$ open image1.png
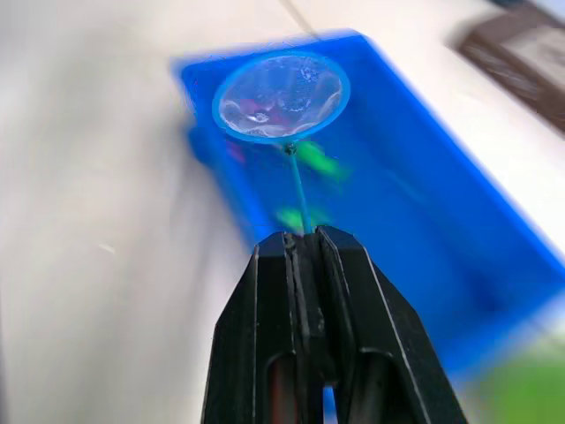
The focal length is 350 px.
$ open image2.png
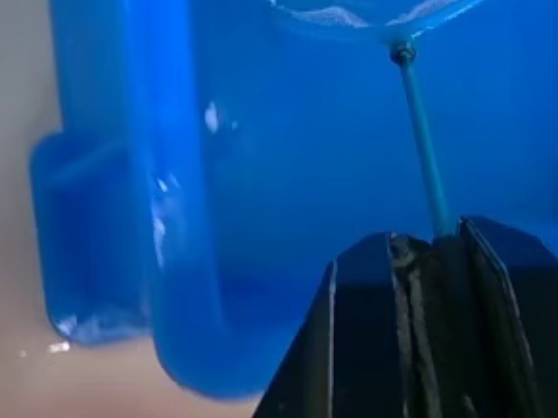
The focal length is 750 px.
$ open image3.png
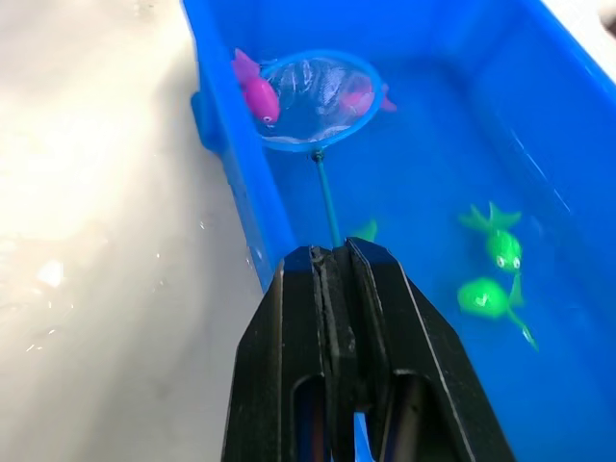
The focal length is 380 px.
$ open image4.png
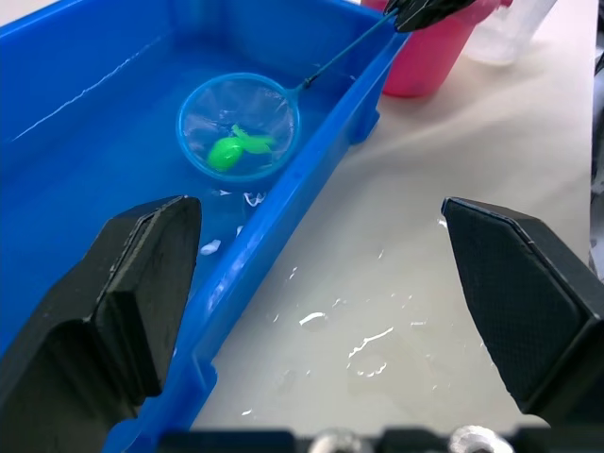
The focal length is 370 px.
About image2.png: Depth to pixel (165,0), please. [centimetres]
11.3

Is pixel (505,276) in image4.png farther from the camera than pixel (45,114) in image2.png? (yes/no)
No.

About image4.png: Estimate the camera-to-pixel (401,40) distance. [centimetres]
23.5

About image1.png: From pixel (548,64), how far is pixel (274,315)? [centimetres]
56.9

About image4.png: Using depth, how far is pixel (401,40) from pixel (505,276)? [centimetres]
20.9

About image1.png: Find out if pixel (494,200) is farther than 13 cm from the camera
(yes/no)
Yes.

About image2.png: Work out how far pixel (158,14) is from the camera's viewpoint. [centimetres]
11.3

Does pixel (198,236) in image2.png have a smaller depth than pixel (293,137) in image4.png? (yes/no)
Yes.

